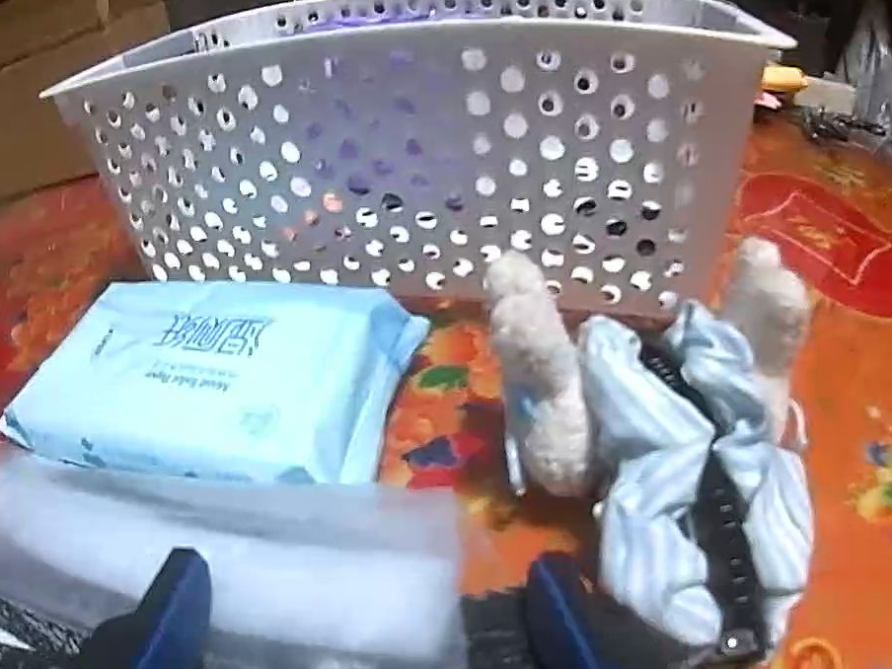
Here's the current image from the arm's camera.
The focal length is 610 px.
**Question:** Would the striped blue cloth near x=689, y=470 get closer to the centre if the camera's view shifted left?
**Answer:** no

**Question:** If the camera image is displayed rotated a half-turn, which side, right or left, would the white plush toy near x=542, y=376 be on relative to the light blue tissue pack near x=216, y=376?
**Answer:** left

